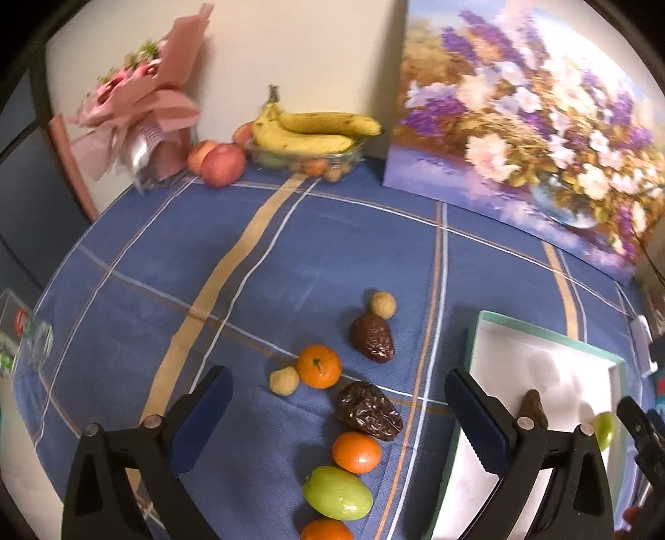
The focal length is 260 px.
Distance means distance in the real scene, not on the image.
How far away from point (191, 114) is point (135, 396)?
0.352 metres

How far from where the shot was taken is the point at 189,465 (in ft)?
0.190

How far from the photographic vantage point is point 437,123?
27.6cm

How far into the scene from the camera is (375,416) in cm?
16.7

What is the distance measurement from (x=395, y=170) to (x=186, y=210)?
32.4 cm

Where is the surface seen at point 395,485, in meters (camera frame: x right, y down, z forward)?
(0.046, 0.153, 0.155)

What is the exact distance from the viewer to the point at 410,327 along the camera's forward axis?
0.234 meters

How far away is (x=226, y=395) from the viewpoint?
0.094 m

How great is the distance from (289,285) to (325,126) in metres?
0.258

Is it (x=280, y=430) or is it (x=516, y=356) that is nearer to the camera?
(x=280, y=430)

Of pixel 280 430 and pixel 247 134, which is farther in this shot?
pixel 247 134

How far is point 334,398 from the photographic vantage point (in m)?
0.196

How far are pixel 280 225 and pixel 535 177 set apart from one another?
38.1 centimetres

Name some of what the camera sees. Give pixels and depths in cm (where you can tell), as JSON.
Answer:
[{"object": "green fruit", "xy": [337, 492], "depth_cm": 12.8}, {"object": "pink bouquet", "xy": [141, 104]}]

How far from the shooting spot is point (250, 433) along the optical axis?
0.577 ft

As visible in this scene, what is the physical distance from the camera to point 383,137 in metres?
0.388

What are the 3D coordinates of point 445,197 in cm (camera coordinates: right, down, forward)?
(16.7, -14.5, 34.5)

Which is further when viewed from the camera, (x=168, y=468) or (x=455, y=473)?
(x=455, y=473)
